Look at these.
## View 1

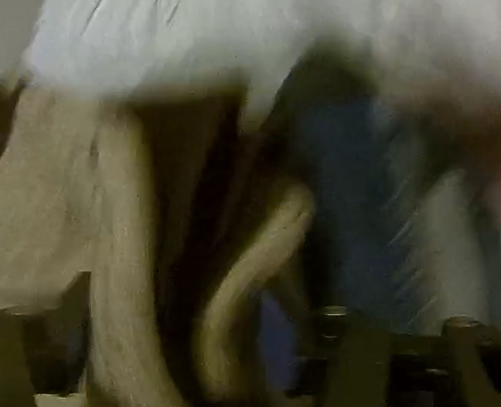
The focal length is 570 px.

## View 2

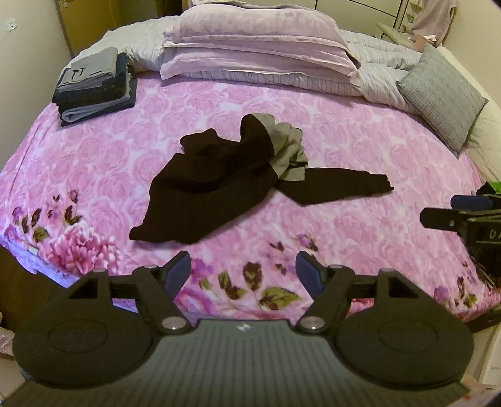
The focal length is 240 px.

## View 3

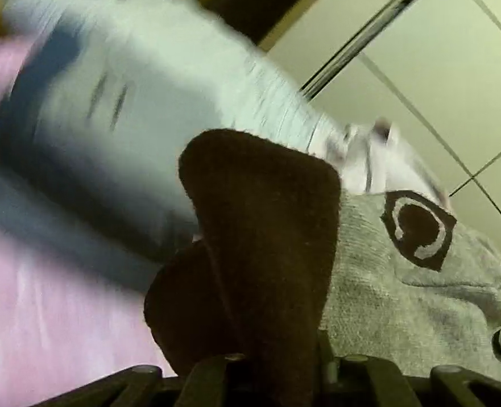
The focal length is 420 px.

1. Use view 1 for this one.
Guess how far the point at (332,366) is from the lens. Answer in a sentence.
By my estimate, the point at (332,366) is 8.4 cm from the camera.
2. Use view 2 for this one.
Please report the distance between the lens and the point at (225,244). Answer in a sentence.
From where the picture was taken, the point at (225,244) is about 49.7 cm away.
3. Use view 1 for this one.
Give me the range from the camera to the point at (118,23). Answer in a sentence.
From the lens, the point at (118,23) is about 42.1 cm away.
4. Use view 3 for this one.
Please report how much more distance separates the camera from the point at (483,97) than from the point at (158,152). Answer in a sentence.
How much farther the point at (483,97) is than the point at (158,152) from the camera: 133.2 cm.
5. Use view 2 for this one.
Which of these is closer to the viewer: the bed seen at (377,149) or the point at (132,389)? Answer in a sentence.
Of the two, the bed seen at (377,149) and the point at (132,389), the one nearest the camera is the point at (132,389).
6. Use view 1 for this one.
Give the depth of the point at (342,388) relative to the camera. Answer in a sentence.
The range from the camera to the point at (342,388) is 7.7 cm.
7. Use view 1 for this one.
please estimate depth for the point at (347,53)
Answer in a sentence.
The range from the camera to the point at (347,53) is 27.0 cm.
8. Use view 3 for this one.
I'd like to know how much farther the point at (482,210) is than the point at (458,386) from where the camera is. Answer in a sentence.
The depth of the point at (482,210) exceeds that of the point at (458,386) by 189.9 cm.
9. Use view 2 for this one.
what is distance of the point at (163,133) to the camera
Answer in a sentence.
In camera coordinates, the point at (163,133) has a depth of 66.7 cm.
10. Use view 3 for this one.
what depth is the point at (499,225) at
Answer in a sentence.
By my estimate, the point at (499,225) is 197.0 cm from the camera.
